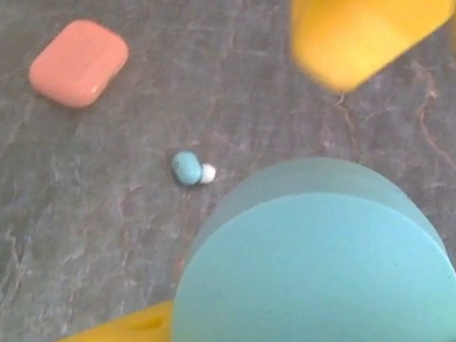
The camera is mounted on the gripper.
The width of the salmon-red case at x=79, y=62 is 2 inches.
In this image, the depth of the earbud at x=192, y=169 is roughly 13 inches.
